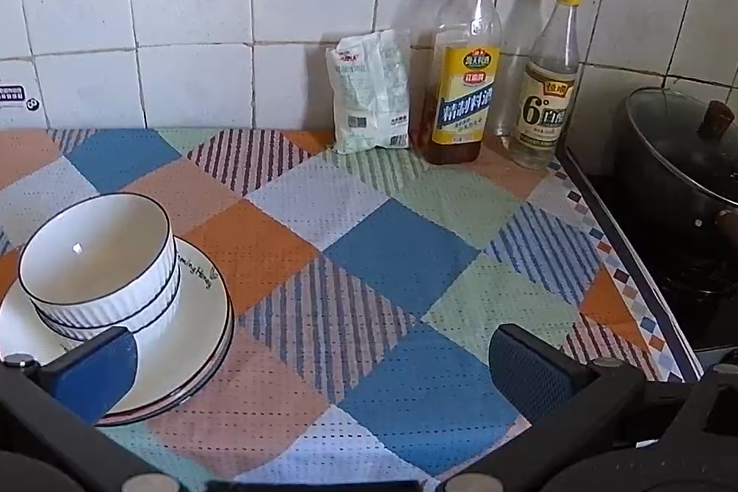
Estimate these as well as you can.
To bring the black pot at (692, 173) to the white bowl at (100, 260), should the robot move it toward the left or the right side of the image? left
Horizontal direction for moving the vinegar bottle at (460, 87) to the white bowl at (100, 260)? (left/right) left
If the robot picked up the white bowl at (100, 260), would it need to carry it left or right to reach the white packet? right
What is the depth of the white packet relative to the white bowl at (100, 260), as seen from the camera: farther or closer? farther
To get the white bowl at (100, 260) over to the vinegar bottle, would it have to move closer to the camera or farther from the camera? farther
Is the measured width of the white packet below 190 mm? yep
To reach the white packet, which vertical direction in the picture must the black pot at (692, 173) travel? up
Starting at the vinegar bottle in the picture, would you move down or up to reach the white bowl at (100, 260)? down
